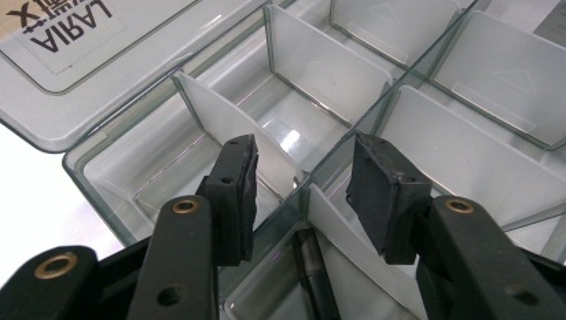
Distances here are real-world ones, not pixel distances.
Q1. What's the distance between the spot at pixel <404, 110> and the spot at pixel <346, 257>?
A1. Approximately 6.1 cm.

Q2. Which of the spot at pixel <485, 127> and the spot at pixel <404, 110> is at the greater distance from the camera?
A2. The spot at pixel <485, 127>.

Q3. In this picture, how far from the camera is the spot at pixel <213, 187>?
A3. Approximately 6.6 cm.

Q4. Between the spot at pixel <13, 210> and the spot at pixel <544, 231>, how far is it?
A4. Approximately 23.1 cm.

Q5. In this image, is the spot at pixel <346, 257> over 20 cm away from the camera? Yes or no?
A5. No.

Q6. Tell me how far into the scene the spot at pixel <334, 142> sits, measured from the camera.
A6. Approximately 14.2 cm.

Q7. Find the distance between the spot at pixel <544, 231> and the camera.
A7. Approximately 12.0 cm.

